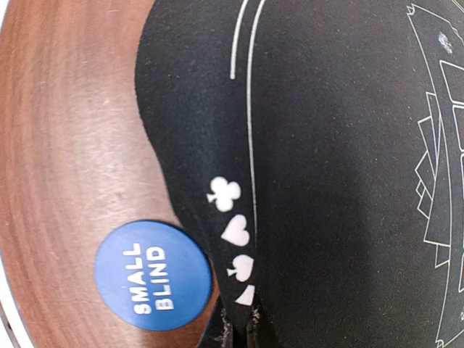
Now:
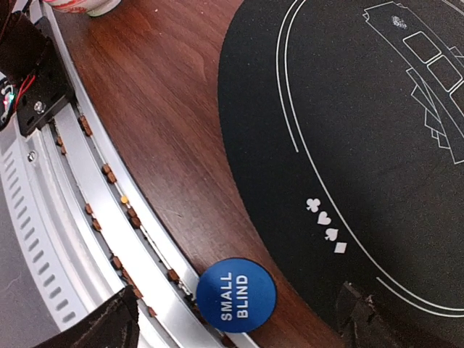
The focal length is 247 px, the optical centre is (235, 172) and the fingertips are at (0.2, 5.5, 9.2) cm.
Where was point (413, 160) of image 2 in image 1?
[373, 205]
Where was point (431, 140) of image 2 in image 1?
[413, 194]
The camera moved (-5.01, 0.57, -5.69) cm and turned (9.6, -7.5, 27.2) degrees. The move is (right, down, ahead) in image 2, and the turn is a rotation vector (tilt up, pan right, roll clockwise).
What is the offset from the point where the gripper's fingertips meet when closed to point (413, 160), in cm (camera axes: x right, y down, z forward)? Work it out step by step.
In image 1: (373, 205)
Lens distortion: too large to triangulate
Depth: about 15.1 cm
Right of the camera: about 13.3 cm
Down from the camera: about -0.9 cm
From the fingertips = (right, down, depth) - fingertips = (13.3, -0.9, 15.1) - (0.2, 5.5, 9.2) = (13.1, -6.4, 5.9) cm
Is that point where the fingertips would close? no
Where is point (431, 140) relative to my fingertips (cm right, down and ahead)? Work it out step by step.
In image 1: (413, 194)
Lens distortion: too large to triangulate
Depth: about 15.4 cm
Right of the camera: about 15.9 cm
Down from the camera: about -2.6 cm
From the fingertips = (right, down, depth) - fingertips = (15.9, -2.6, 15.4) - (0.2, 5.5, 9.2) = (15.7, -8.1, 6.2) cm
Is that point where the fingertips would close? no
